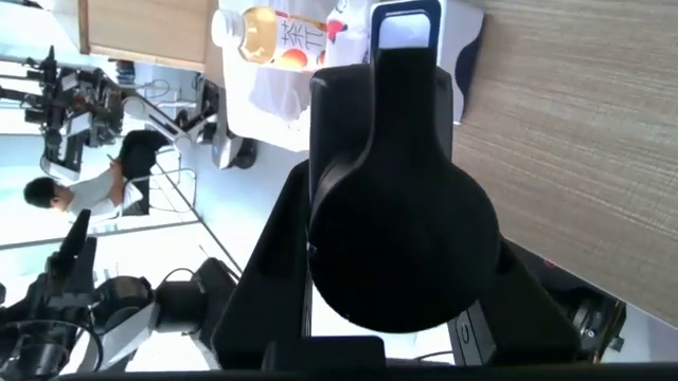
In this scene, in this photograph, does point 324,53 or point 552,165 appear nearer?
point 552,165

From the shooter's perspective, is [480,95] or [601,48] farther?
[480,95]

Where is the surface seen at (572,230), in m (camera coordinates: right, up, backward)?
(0.196, -0.035, -0.287)

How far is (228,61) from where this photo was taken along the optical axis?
0.507m

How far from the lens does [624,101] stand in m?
0.257

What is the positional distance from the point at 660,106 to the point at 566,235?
0.375 ft

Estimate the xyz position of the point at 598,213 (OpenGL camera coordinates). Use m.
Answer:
(0.207, -0.020, -0.273)

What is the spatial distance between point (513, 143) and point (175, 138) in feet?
6.262

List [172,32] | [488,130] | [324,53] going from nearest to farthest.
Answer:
[488,130], [324,53], [172,32]

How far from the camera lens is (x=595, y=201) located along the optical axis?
0.274 meters

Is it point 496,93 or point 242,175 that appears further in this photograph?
point 242,175

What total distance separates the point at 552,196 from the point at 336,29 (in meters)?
0.276

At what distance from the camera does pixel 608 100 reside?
0.264m

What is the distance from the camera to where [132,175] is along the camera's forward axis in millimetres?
2521

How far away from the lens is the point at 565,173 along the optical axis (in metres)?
0.289

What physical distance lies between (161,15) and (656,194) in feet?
3.017

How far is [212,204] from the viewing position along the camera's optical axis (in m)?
2.654

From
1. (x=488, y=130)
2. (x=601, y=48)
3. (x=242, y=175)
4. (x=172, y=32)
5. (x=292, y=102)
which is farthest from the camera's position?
(x=242, y=175)

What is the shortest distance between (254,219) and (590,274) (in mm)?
2025

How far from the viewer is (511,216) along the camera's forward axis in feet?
1.064

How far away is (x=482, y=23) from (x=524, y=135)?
11.9 centimetres

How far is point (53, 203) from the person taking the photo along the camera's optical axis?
2044 mm

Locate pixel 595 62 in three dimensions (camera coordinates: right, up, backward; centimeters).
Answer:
(20.1, 9.8, -26.9)
